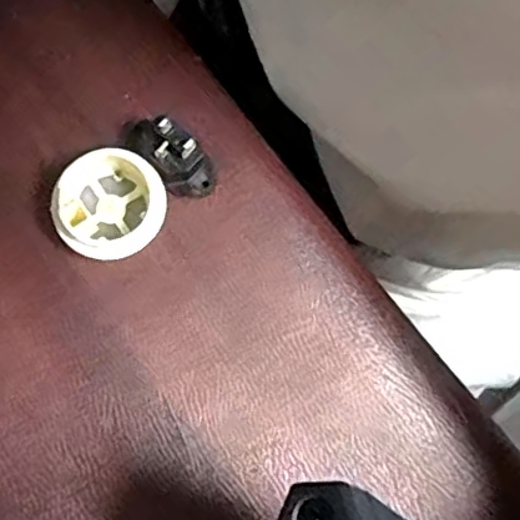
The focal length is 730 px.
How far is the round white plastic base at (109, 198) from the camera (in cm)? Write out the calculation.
Opposite edges: (49, 205), (168, 205)
True size: about 5.2 cm
Apparent size = 168 - 49 = 119 px
Distance = focal length * true size / apparent size = 730 * 5.2 / 119 = 31.9 cm
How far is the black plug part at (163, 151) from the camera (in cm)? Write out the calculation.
Opposite edges: (138, 120), (209, 193)
True size: about 4.4 cm
Apparent size = sqrt((209 - 138)^2 + (193 - 120)^2) = 102 px
Distance = focal length * true size / apparent size = 730 * 4.4 / 102 = 31.5 cm
